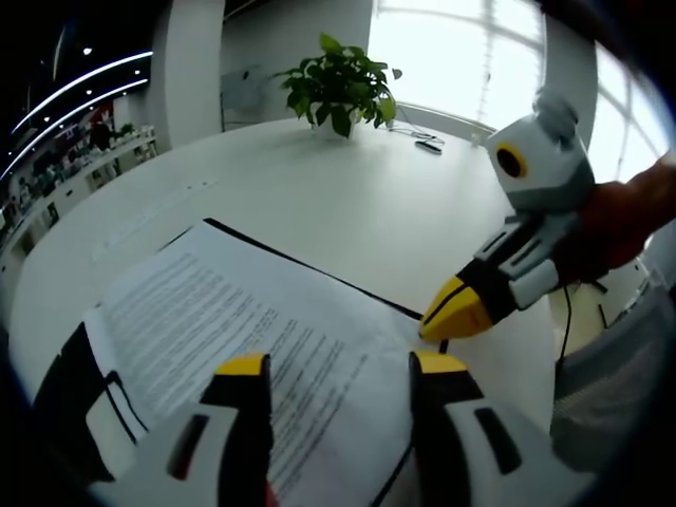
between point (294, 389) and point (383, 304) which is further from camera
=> point (383, 304)
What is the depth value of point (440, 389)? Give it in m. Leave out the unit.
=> 0.065
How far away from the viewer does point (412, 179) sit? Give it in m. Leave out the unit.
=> 0.430
